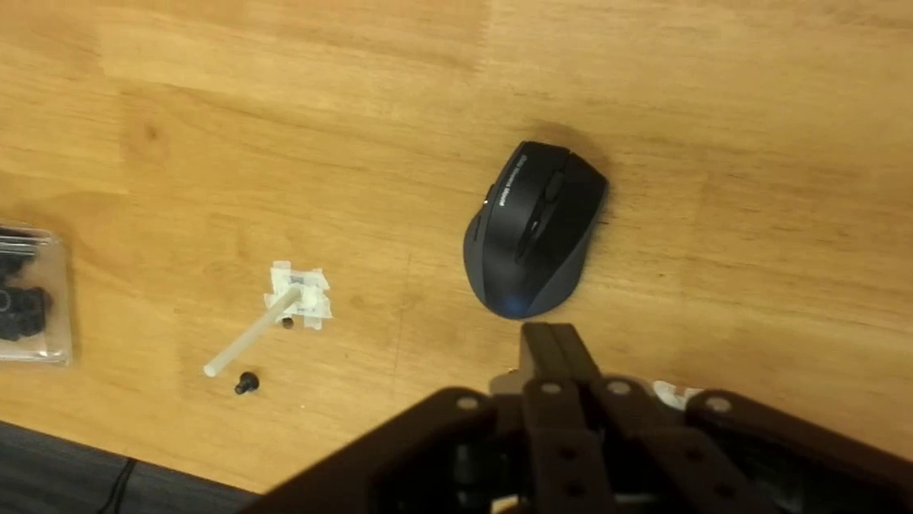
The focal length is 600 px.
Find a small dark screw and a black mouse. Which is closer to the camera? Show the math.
Small dark screw: pixel (246, 383), depth ~ 43.2 cm
Black mouse: pixel (537, 244), depth ~ 32.2 cm
Compare the depths: 32.2 < 43.2
Closer to the camera: black mouse
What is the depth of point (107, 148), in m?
0.404
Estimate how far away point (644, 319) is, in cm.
35.6
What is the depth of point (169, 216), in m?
0.410
